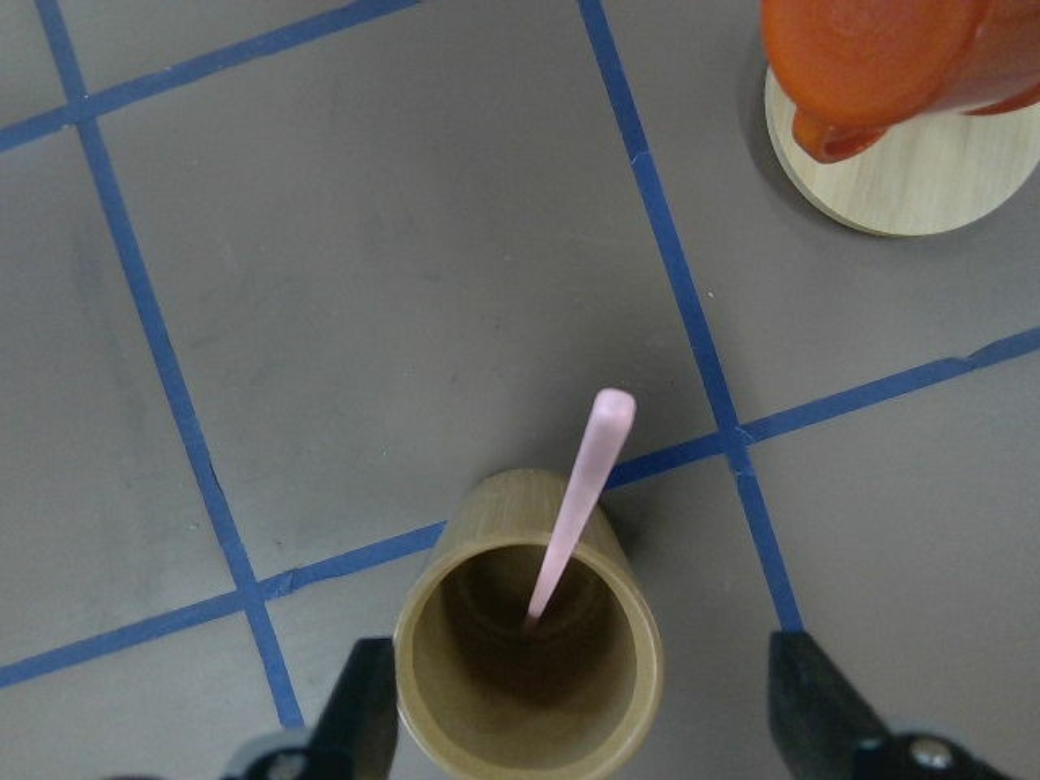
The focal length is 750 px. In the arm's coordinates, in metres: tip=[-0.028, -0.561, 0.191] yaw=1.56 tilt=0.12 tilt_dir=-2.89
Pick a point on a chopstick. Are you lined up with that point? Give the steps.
Chopstick: at (576, 506)
Spot straight below the gripper: (563, 522)
Error right in the picture ≈ 0.001 m
Error up in the picture ≈ 0.031 m
Picture right, in the arm's axes = (cos(yaw), sin(yaw)) = (cos(1.56), sin(1.56)) = (0.011, 1.000)
Picture up, in the arm's axes = (-sin(yaw), cos(yaw)) = (-1.000, 0.011)
Move = error right × picture right + error up × picture up = 0.001 × (0.011, 1.000) + 0.031 × (-1.000, 0.011) = (-0.031, 0.001) m
New position = tip + move = (-0.028, -0.561) + (-0.031, 0.001) = (-0.059, -0.560) m
Distance to move = √((-0.031)² + 0.001²) = 0.031 m
Lined up (within 0.02 m)? 0.031 ≥ 0.02, so no
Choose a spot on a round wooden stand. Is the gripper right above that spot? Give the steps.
Round wooden stand: at (904, 177)
Spot straight below the gripper: (563, 522)
Error right in the picture ≈ 0.151 m
Error up in the picture ≈ 0.152 m
Picture right, in the arm's axes = (cos(yaw), sin(yaw)) = (cos(1.56), sin(1.56)) = (0.011, 1.000)
Picture up, in the arm's axes = (-sin(yaw), cos(yaw)) = (-1.000, 0.011)
Move = error right × picture right + error up × picture up = 0.151 × (0.011, 1.000) + 0.152 × (-1.000, 0.011) = (-0.150, 0.153) m
New position = tip + move = (-0.028, -0.561) + (-0.150, 0.153) = (-0.178, -0.408) m
Distance to move = √((-0.150)² + 0.153²) = 0.214 m
Lined up (within 0.02 m)? 0.214 ≥ 0.02, so no
